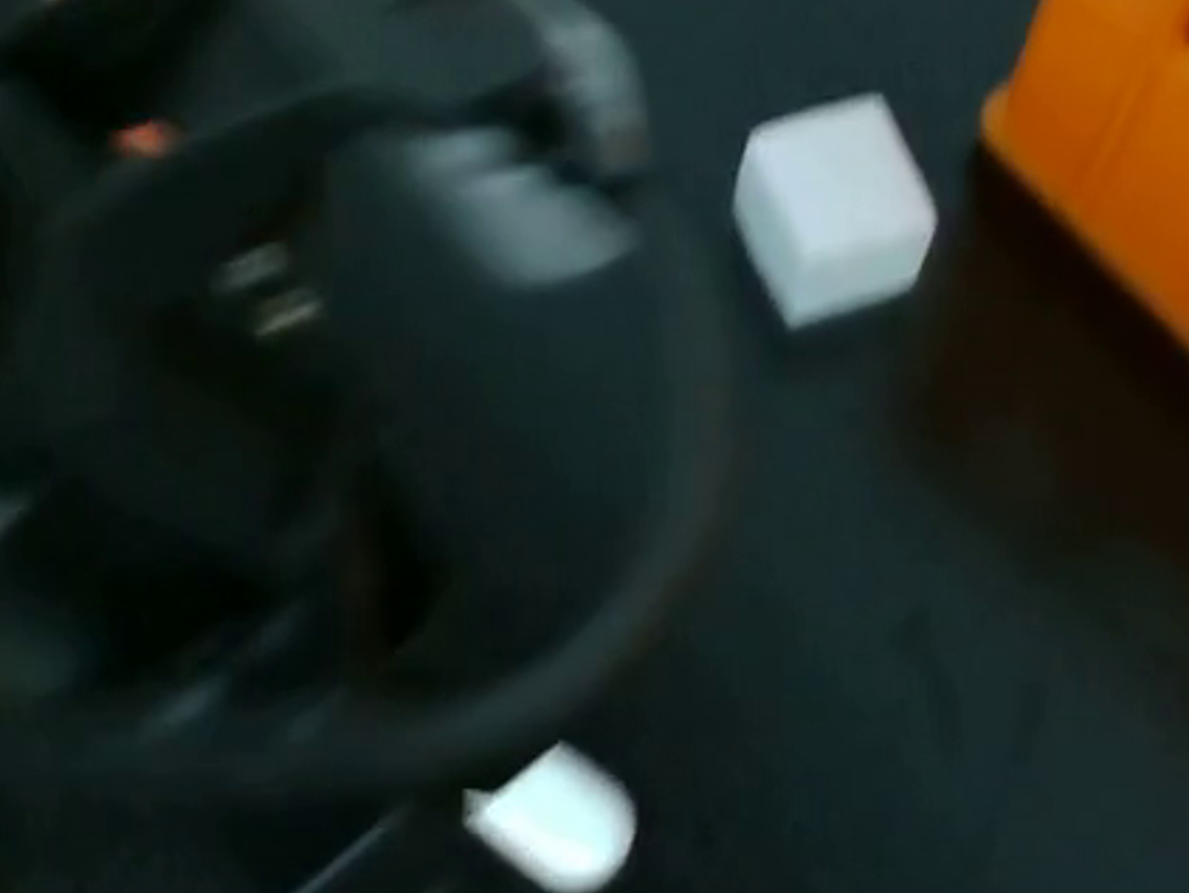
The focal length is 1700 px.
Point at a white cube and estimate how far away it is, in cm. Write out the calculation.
Pixel: (838, 207)
Opposite edges: (800, 110), (865, 308)
Apparent size = √((865 − 800)² + (308 − 110)²) = 208 px
True size ≈ 4.7 cm
Depth = focal length × true size ÷ apparent size = 1700 × 4.7 ÷ 208 = 38.4 cm
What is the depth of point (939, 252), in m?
0.411
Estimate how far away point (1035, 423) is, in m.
0.398
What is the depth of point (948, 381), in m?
0.399
